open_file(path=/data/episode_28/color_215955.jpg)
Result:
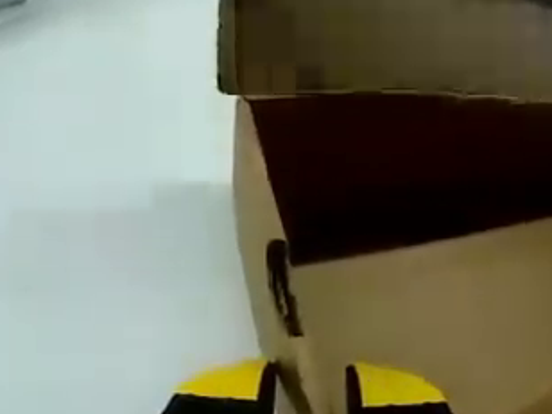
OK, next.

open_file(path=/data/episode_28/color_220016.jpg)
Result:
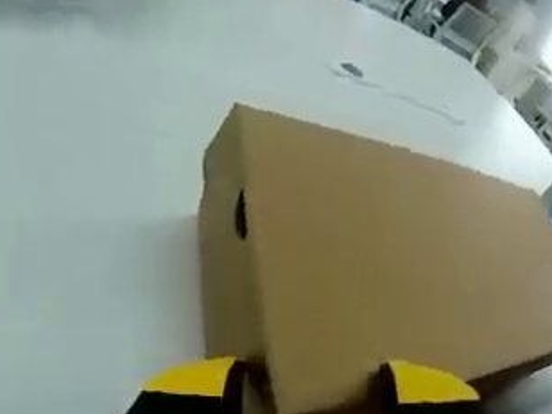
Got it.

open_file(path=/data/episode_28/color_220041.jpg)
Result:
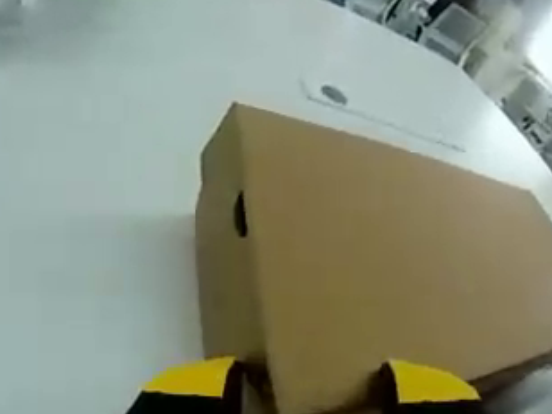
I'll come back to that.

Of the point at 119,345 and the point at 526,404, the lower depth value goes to the point at 119,345.
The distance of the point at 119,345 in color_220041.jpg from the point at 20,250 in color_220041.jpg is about 8 centimetres.
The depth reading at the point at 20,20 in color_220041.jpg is 33 centimetres.
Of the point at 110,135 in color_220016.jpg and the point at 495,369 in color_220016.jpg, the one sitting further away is the point at 110,135 in color_220016.jpg.
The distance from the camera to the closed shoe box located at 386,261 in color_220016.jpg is 15 centimetres.
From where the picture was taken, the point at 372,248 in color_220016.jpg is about 15 centimetres away.
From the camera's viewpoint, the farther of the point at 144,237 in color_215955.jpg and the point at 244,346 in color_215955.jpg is the point at 144,237 in color_215955.jpg.
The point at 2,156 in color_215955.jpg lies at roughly 22 centimetres from the camera.
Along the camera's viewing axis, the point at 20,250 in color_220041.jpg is 18 centimetres out.
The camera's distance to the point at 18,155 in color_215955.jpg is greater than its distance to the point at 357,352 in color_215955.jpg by 6 centimetres.
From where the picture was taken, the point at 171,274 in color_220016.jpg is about 22 centimetres away.
